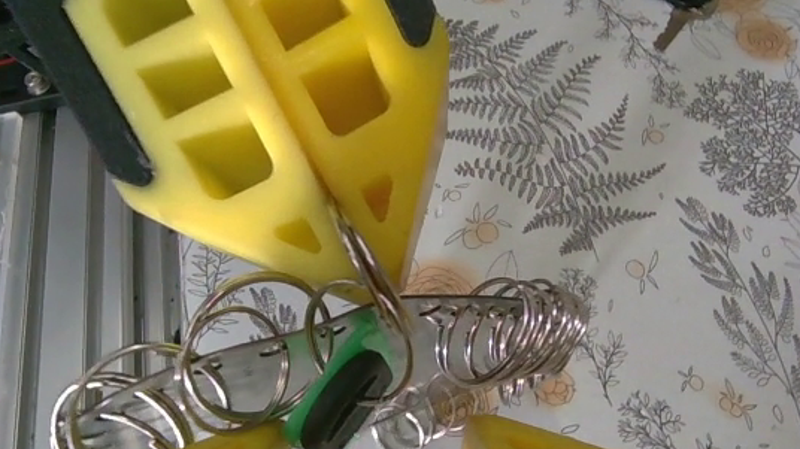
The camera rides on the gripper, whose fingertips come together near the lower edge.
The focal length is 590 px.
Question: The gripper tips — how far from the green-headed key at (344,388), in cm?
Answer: 1.5 cm

